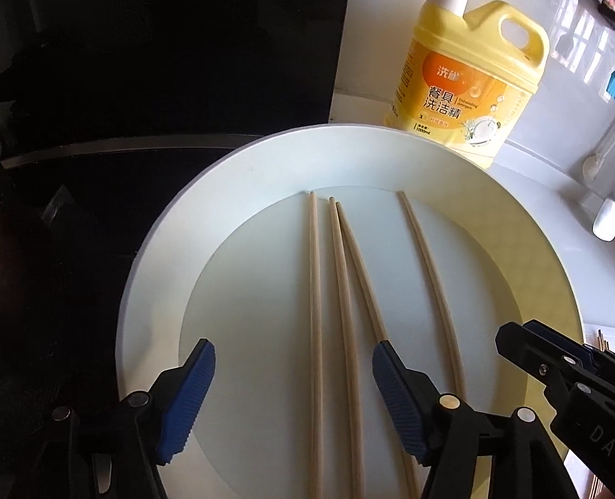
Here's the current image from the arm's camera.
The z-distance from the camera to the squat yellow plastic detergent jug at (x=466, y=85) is 7.8 inches.
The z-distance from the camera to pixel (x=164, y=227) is 5.3 inches.
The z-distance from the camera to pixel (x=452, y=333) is 6.8 inches.
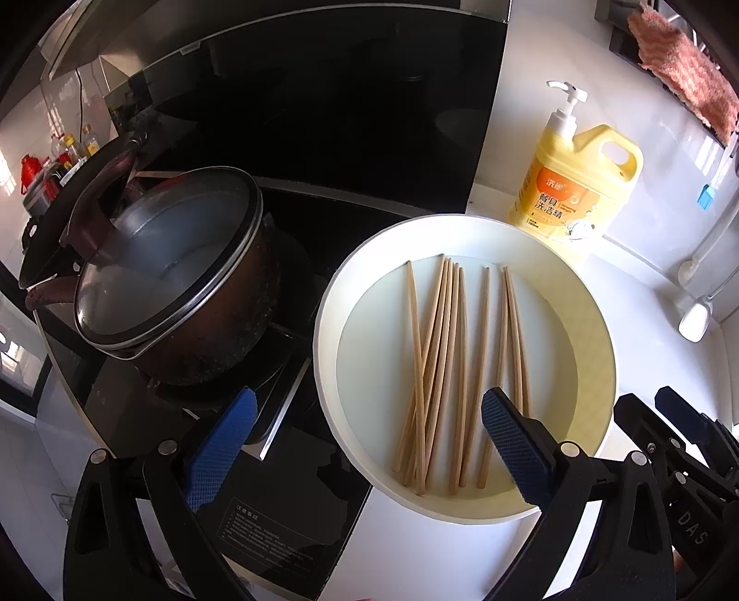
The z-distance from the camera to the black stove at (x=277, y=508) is 8.2 inches.
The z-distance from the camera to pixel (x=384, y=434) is 8.9 inches.
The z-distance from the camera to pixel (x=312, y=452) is 9.4 inches.
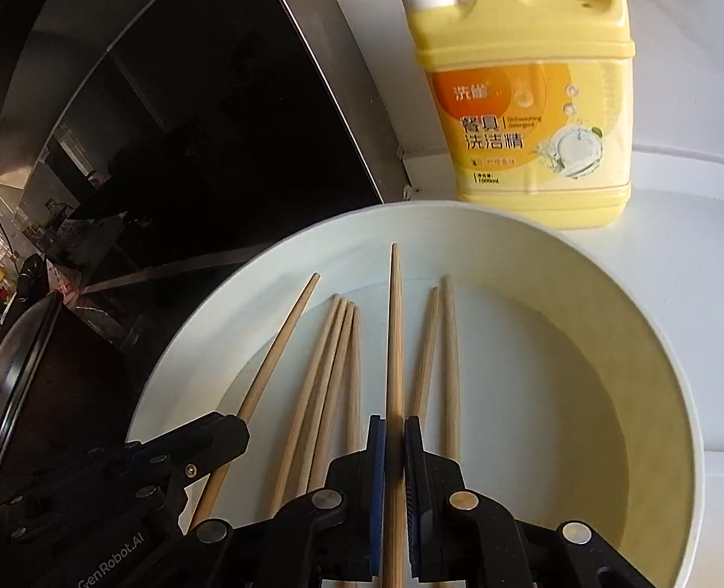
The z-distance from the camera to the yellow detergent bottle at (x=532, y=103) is 7.2 inches.
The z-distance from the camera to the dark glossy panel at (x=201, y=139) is 11.5 inches.
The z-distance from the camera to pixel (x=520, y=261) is 7.1 inches.
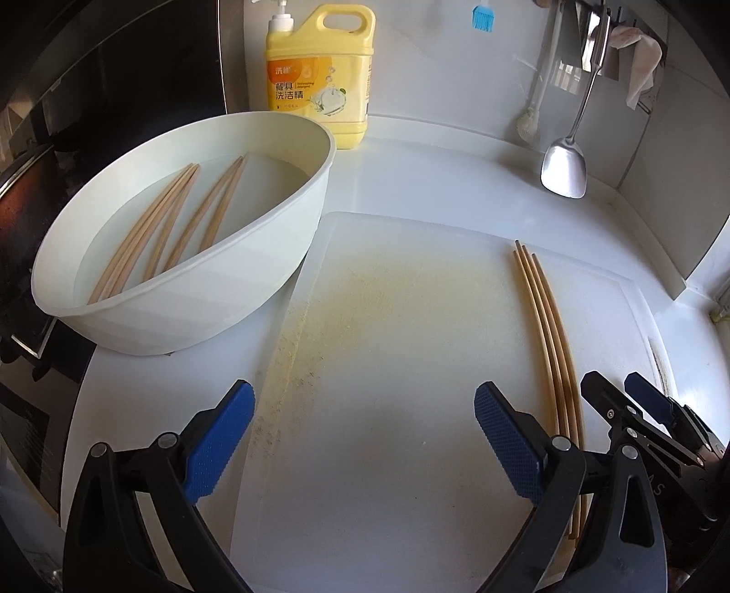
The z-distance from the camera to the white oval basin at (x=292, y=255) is 6.6 inches.
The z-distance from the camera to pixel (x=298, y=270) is 7.9 inches.
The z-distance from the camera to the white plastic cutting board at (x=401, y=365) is 6.1 inches.
